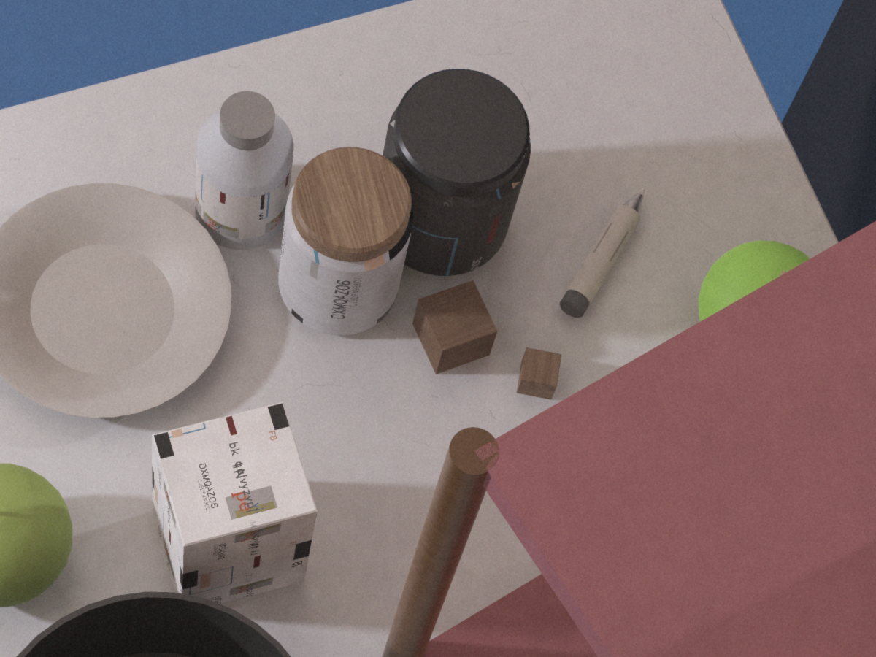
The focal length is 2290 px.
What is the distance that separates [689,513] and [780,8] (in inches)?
52.81

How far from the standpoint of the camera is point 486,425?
1.307 meters

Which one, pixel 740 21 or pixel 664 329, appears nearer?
pixel 664 329

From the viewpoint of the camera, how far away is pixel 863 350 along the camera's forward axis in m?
0.985

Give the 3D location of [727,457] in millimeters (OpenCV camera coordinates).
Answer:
(121, 54, 958)

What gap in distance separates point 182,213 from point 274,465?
220 mm

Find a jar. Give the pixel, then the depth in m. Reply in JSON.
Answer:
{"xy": [459, 166], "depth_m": 1.244}

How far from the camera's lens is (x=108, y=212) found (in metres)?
1.322

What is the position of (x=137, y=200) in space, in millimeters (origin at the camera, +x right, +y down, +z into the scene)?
(-174, -74, 1322)

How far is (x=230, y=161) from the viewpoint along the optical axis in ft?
4.120

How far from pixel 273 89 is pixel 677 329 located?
28.3 cm

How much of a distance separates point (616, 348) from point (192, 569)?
30.3 centimetres

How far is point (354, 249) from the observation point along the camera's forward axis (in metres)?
1.220

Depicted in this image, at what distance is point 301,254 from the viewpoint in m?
1.241

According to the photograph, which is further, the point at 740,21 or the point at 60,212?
the point at 740,21

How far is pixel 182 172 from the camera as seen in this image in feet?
4.434

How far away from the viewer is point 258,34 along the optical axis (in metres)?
2.133

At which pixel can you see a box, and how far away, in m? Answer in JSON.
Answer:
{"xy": [233, 505], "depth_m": 1.148}
